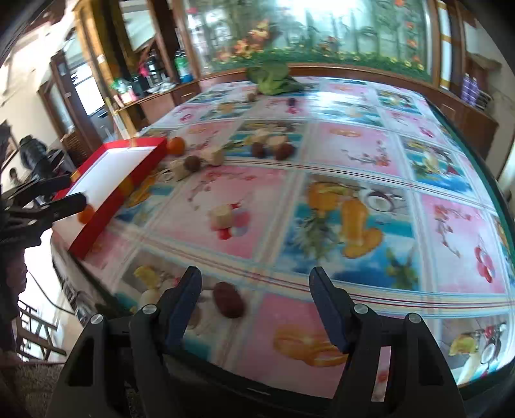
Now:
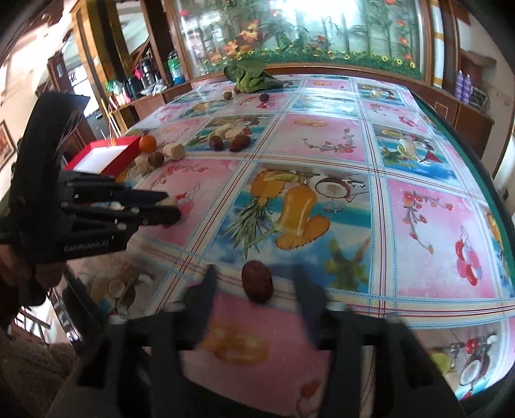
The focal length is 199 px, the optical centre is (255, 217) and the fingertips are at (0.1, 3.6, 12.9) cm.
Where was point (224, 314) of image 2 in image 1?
[310, 322]
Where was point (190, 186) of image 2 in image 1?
[241, 196]
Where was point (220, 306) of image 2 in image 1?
[305, 315]
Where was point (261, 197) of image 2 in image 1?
[319, 210]
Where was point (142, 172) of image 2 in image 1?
[177, 177]
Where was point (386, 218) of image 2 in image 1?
[423, 228]
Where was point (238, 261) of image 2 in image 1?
[312, 271]
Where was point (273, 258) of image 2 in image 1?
[343, 266]
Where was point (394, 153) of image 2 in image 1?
[422, 166]
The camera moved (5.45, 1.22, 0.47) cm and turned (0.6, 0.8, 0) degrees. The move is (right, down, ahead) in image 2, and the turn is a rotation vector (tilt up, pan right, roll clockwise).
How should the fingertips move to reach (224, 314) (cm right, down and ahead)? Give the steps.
Same point in image 1: (310, 322)
Lens distortion: too large to triangulate
Depth by eye ≈ 11.4 cm
Right of the camera ≈ -2.0 cm
Down from the camera ≈ 6.1 cm
Offset = (right, down, depth) - fingertips = (-2.0, 6.1, 11.4) - (0.1, 3.6, 12.9) = (-2.1, 2.5, -1.5) cm
Would the fingertips close on that exact spot? no
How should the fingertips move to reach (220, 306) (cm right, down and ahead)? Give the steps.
Same point in image 1: (305, 315)
Lens distortion: too large to triangulate
Depth by eye ≈ 11.8 cm
Right of the camera ≈ -2.2 cm
Down from the camera ≈ 5.8 cm
Offset = (right, down, depth) - fingertips = (-2.2, 5.8, 11.8) - (0.1, 3.6, 12.9) = (-2.3, 2.2, -1.1) cm
Would the fingertips close on that exact spot? maybe
